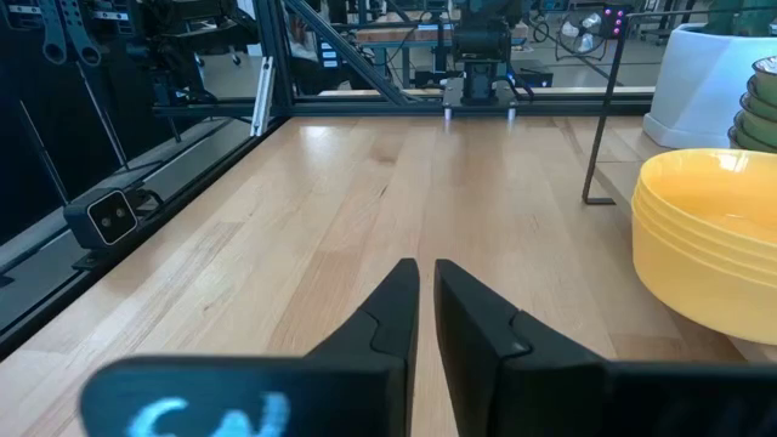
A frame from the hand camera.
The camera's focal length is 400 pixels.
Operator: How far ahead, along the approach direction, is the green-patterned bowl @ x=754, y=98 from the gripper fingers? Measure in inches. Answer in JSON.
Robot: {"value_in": 8.1}
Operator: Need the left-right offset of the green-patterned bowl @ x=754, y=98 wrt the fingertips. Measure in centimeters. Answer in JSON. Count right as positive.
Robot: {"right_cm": 26.1}
